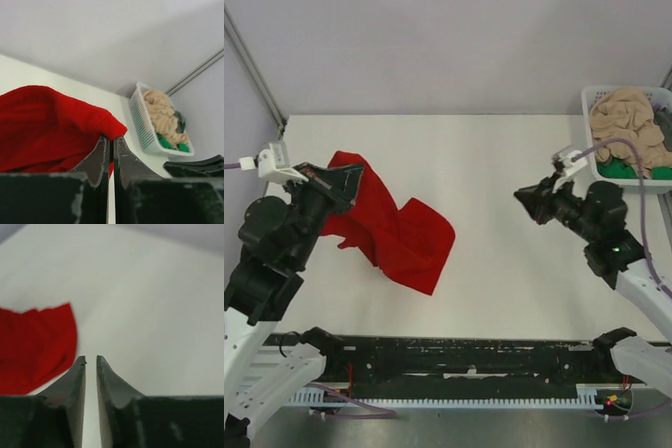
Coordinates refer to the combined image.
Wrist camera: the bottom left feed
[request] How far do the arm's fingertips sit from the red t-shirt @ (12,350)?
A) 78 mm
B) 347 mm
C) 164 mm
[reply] B
